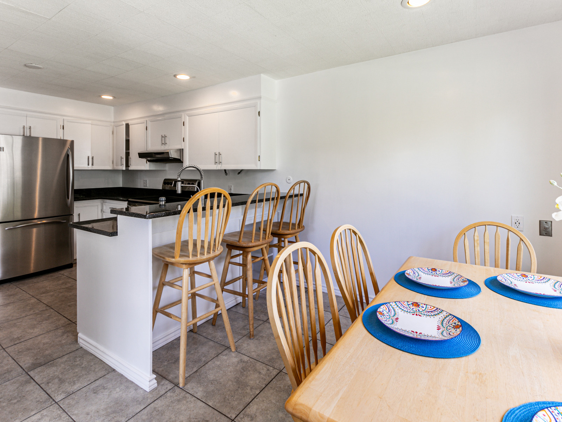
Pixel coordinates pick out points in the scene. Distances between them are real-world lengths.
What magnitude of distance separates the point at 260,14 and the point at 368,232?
6.58ft

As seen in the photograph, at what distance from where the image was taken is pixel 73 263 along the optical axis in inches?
160

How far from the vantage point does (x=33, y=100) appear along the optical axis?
12.9ft

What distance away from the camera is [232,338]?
85.2 inches

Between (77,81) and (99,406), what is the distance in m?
3.30

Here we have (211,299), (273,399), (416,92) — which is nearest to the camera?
(273,399)

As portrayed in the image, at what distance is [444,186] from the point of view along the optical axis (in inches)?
104

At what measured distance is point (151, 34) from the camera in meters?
2.33

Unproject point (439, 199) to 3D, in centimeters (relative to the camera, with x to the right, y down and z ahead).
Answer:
(131, -9, 268)

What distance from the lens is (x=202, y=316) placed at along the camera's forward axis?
1968 mm

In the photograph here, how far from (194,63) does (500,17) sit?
2373mm

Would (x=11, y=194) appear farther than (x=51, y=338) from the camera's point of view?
Yes

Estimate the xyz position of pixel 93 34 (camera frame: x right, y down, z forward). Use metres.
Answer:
(-1.37, -1.29, 2.33)

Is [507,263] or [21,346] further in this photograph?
[21,346]

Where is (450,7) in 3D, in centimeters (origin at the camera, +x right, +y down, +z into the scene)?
(106, -127, 202)

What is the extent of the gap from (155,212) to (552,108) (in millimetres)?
2703

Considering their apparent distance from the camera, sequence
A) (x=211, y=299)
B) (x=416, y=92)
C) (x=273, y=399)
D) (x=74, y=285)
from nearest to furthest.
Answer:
(x=273, y=399)
(x=211, y=299)
(x=416, y=92)
(x=74, y=285)

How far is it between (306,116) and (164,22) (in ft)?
5.22

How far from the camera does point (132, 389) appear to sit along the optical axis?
5.89 ft

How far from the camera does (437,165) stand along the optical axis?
8.75 ft

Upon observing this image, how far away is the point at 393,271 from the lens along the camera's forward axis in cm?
296

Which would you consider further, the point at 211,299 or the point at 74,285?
the point at 74,285

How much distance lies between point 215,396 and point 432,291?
1.27 m
